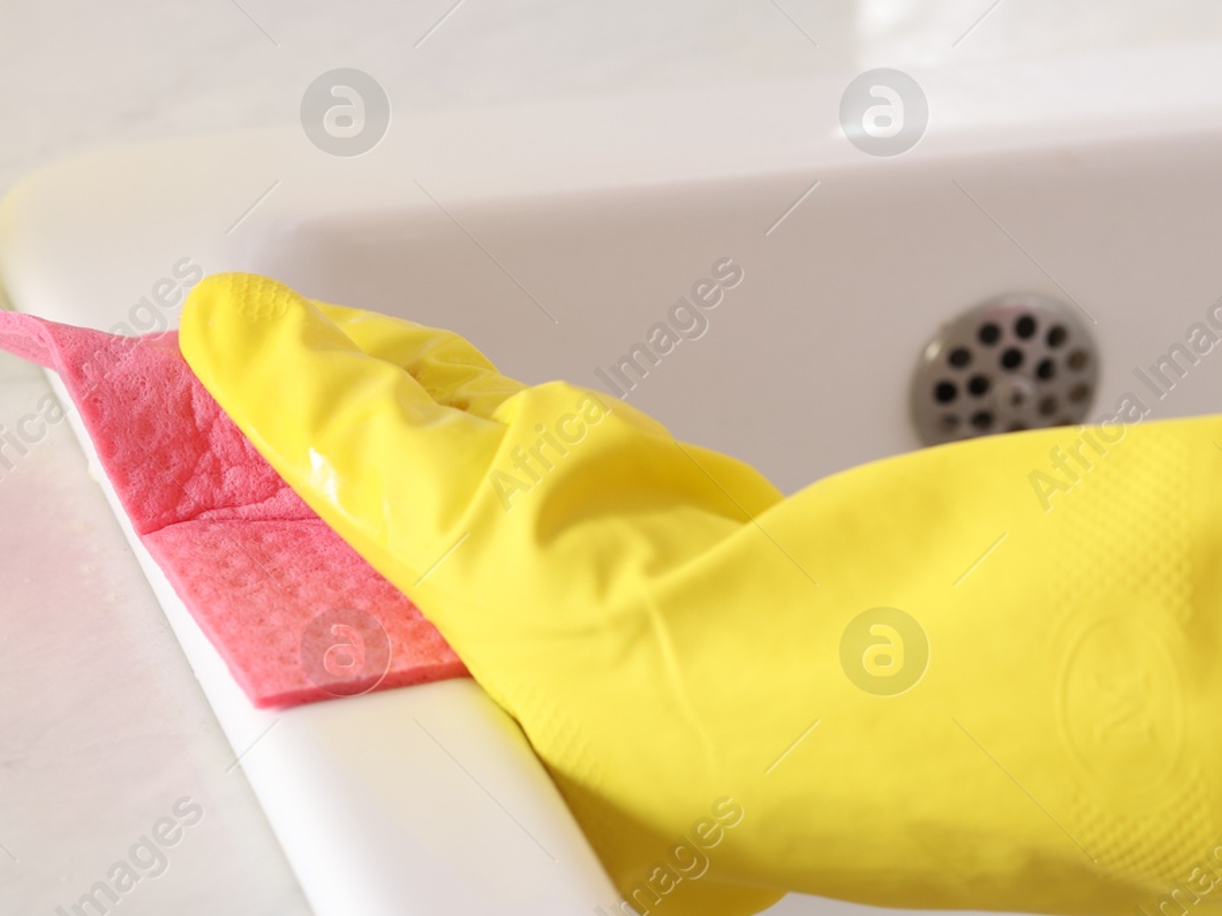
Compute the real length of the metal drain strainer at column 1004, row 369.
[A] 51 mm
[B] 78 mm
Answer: [A]
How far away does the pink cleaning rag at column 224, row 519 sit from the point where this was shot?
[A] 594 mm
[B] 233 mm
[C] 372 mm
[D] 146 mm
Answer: [A]
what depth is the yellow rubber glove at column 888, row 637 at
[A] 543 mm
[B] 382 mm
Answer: [A]
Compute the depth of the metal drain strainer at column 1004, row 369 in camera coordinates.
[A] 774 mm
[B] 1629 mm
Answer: [A]
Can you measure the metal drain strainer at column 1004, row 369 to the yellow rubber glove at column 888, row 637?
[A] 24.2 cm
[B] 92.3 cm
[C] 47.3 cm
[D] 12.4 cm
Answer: [A]
